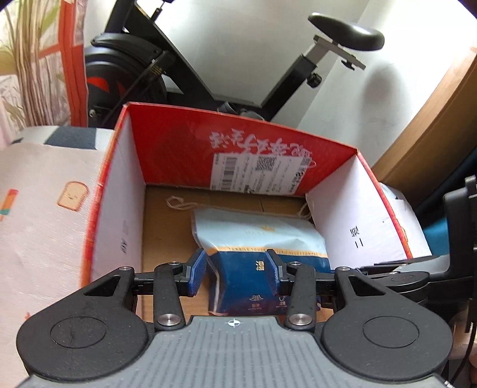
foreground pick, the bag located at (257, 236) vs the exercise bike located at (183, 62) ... bag
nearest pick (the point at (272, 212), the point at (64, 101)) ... point at (272, 212)
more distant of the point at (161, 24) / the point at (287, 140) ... point at (161, 24)
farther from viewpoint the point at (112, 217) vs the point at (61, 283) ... point at (61, 283)
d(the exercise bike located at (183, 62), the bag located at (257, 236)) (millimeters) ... 588
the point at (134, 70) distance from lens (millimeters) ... 533
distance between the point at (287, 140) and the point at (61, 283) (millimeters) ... 307
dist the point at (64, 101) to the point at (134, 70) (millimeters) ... 245
